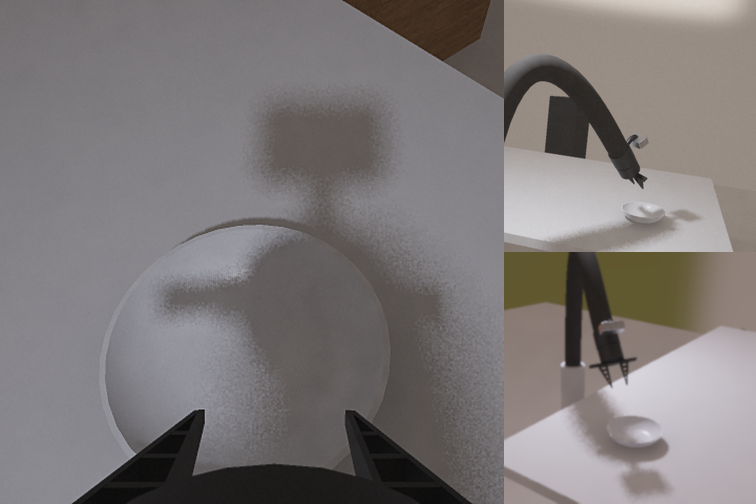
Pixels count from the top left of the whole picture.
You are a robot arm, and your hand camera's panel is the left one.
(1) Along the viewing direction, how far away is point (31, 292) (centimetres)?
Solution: 32.4
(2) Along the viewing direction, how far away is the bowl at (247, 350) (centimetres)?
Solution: 27.7
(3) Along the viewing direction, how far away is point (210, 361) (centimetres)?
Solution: 27.7
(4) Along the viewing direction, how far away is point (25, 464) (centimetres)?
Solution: 26.5
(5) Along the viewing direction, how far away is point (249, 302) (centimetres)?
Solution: 29.4
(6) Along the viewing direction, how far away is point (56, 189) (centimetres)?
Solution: 37.2
